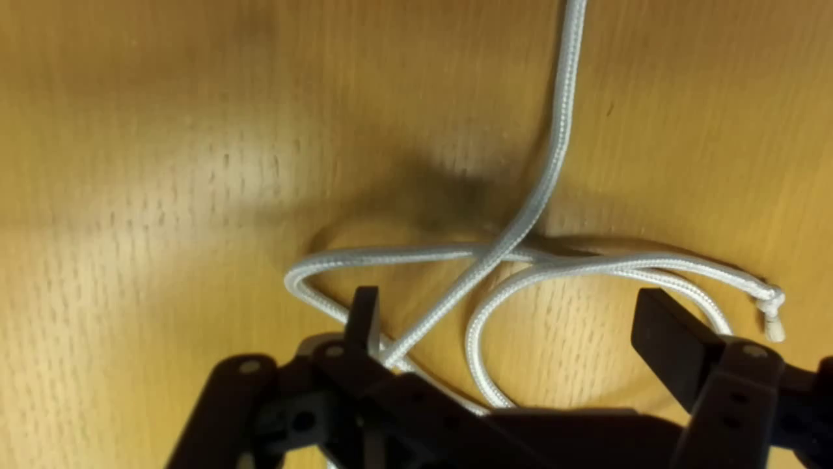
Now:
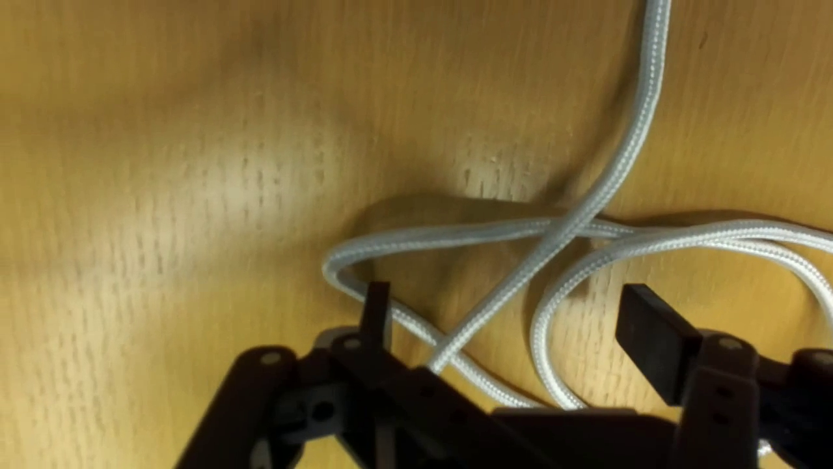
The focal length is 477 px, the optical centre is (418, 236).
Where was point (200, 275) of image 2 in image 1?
[175, 282]
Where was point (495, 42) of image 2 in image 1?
[436, 93]
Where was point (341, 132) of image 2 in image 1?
[302, 164]
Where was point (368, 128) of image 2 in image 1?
[325, 162]
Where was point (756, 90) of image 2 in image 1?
[661, 141]
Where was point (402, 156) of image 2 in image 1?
[354, 186]
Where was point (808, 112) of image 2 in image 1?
[706, 161]
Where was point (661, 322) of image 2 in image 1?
on the gripper
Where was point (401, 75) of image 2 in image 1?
[354, 119]
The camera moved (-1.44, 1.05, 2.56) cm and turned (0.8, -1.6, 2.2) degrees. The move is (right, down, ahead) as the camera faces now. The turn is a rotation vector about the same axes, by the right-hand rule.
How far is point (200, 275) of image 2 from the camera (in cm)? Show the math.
In image 1: (175, 282)
Lens distortion: small
With the camera's turn undone = (175, 282) rotated by (-0.8, 1.6, -2.2) degrees = (193, 297)
Parallax in y = 297 − 275 = 22 px
Pixels from centre = 297 − 236 = 61 px
Depth = (focal length × move down − pixels from centre × move ahead) / parallax = (477 × 1.05 − 61 × 2.56) / 22 = (500.85 − 156.16) / 22 = 344.69 / 22 = 15.7 cm
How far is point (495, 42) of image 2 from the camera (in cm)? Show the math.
In image 1: (436, 93)
Lens distortion: small
With the camera's turn undone = (436, 93) rotated by (-0.8, 1.6, -2.2) degrees = (444, 99)
Parallax in y = 99 − 42 = 57 px
Pixels from centre = 99 − 236 = -137 px
Depth = (focal length × move down − pixels from centre × move ahead) / parallax = (477 × 1.05 − (-137) × 2.56) / 57 = (500.85 − (-350.72)) / 57 = 851.57 / 57 = 14.9 cm
